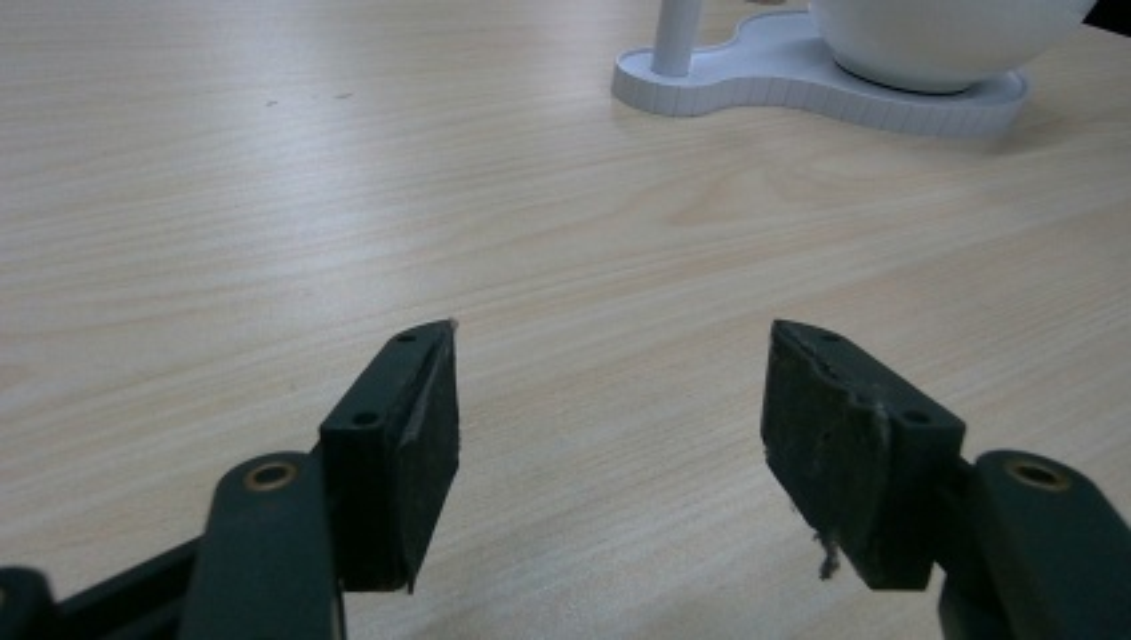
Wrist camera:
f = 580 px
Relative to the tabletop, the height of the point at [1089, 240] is 0.0 inches.
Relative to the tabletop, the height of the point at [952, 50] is 1.7 inches.
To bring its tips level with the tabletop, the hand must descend 1.5 inches.
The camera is 4.7 inches above the tabletop.
